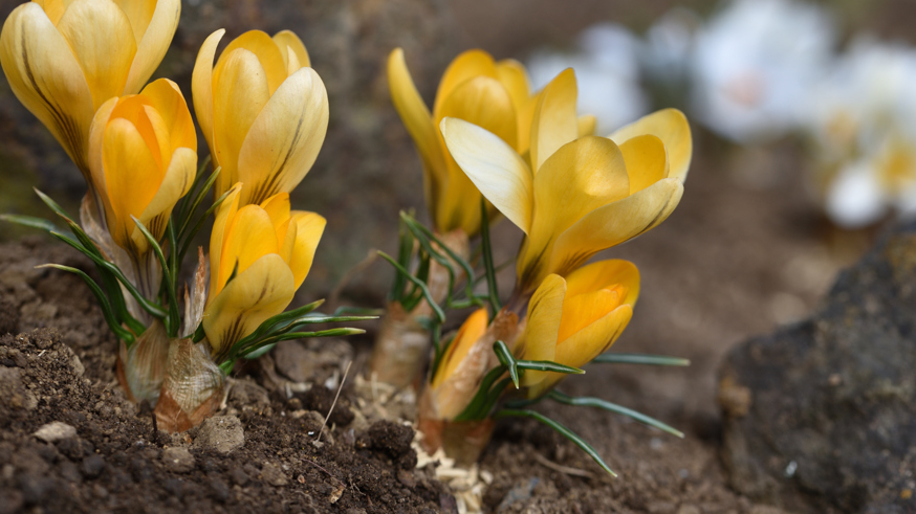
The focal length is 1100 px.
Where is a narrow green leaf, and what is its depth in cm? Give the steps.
Location: (613, 409)
Endpoints: (550, 392), (681, 432)
Size in the image = √((681 − 550)² + (432 − 392)²) = 137 px
Actual size ≈ 2.9 cm
Depth = focal length × actual size ÷ size in the image = 1100 × 2.9 ÷ 137 = 23.3 cm
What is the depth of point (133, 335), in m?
0.211
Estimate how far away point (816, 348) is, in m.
0.260
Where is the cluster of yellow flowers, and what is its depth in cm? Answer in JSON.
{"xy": [158, 156], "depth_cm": 19.5}
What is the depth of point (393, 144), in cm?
29.7
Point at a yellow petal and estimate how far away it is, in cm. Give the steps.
Location: (47, 79)
Endpoints: (16, 8), (86, 169)
Size in the image = √((86 − 16)² + (169 − 8)²) = 176 px
Actual size ≈ 3.1 cm
Depth = focal length × actual size ÷ size in the image = 1100 × 3.1 ÷ 176 = 19.4 cm
